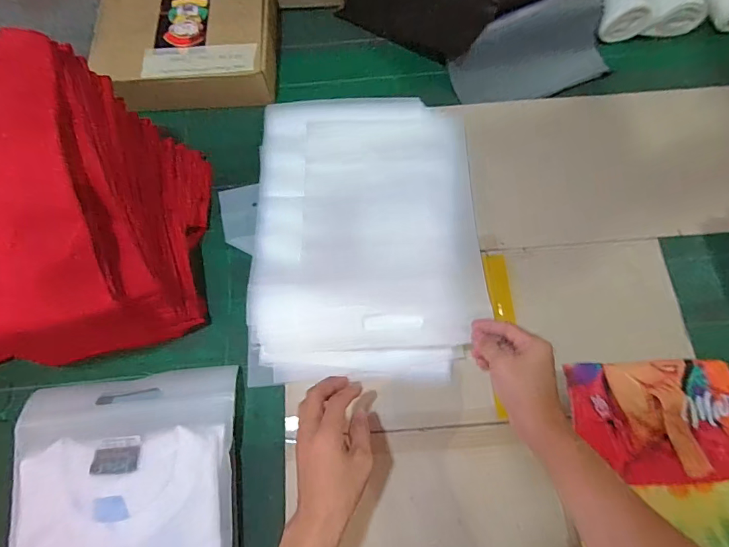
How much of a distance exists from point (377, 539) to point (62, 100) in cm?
57.1

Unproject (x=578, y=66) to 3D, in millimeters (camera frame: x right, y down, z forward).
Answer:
(363, -351, 677)

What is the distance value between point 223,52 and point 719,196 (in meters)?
0.764

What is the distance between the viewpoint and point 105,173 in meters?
0.414

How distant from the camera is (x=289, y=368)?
526 millimetres

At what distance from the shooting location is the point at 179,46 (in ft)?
2.044

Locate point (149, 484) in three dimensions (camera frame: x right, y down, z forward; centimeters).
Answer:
(-23.7, 23.3, 44.0)

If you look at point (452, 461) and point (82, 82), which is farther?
point (452, 461)

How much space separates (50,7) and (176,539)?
110.6 cm

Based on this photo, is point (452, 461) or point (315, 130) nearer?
point (452, 461)

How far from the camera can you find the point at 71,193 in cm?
36.2

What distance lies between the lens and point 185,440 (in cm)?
46.2

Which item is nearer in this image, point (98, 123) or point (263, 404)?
point (98, 123)

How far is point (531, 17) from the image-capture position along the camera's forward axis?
64.8cm

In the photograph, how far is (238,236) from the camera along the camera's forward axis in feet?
1.981

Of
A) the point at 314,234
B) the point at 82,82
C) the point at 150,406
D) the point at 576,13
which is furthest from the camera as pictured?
the point at 576,13

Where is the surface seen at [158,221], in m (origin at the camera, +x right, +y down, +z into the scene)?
(-0.252, -0.064, 0.490)

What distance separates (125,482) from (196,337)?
0.601ft

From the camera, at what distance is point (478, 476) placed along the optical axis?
49.0cm

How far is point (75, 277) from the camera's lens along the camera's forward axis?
37.8cm

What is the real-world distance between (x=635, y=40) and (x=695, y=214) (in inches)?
13.52

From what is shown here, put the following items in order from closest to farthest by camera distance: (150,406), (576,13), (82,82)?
(82,82)
(150,406)
(576,13)

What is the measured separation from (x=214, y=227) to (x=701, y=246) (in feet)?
2.283
